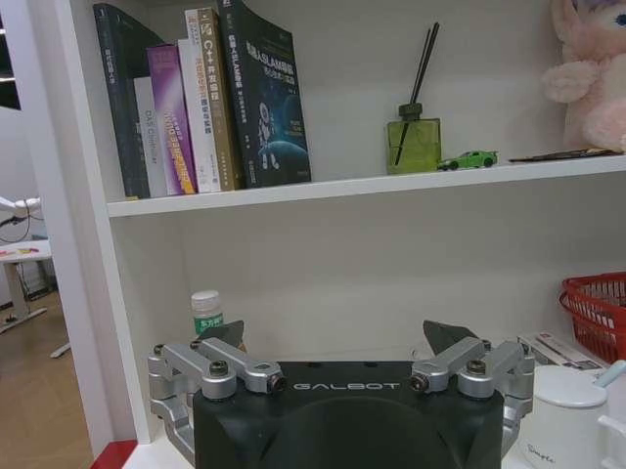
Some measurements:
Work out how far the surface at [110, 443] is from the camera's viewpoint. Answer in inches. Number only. 31.7
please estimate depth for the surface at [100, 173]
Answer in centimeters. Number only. 47.8
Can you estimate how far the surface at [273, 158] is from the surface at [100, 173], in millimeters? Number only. 228
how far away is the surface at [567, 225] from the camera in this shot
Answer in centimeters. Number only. 72.1
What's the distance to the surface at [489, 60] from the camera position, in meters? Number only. 0.673
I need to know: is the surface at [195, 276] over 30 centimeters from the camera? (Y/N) Y
